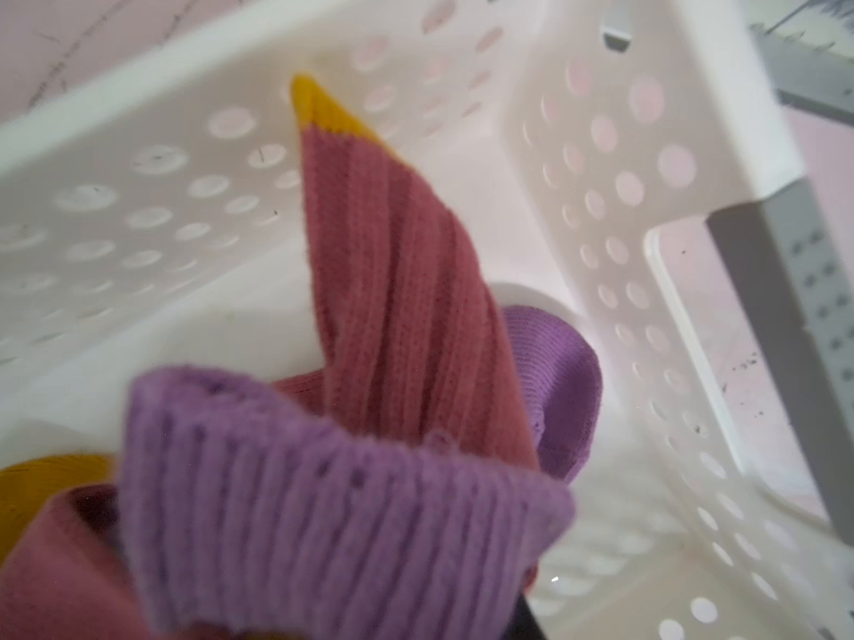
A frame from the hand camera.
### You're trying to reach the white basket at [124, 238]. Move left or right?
left

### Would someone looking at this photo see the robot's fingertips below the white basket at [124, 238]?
yes

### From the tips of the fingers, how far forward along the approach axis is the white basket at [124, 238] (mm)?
21

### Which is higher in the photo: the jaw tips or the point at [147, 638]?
the jaw tips

